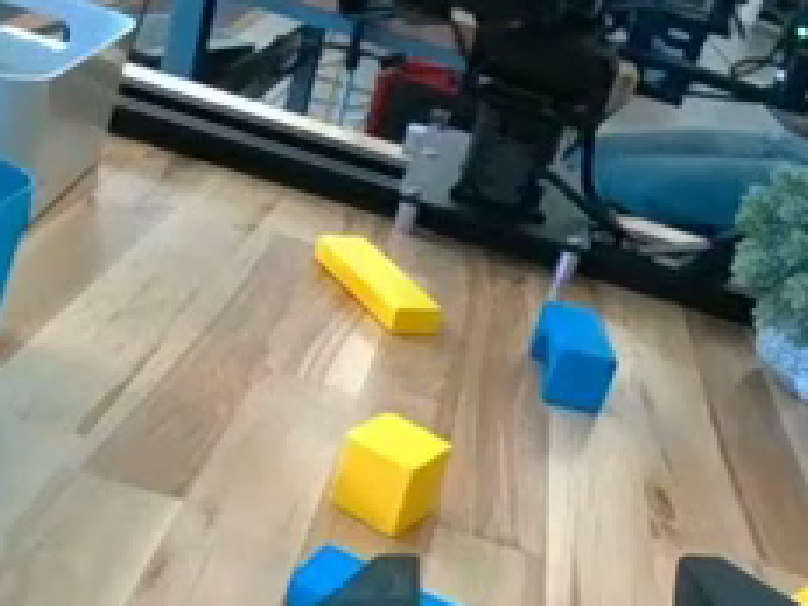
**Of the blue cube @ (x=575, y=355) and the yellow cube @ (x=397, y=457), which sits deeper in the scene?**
the blue cube

